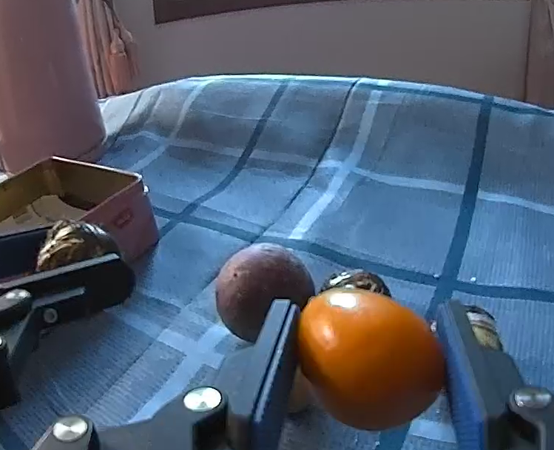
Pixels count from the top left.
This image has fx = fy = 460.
- need distance the surface at (252, 428) to the surface at (493, 67)
Measure in cm. Leave out the unit.
= 228.0
- the surface at (322, 1) or the surface at (470, 280) nearer to camera
= surface at (470, 280)
- what is distance of the surface at (493, 67) to the camera
Measure in cm. Leave out the unit.
= 193.3
- How far away does the surface at (197, 329) sit from the point where this was shot? Measure in cm. Leave out the unit.
= 24.1
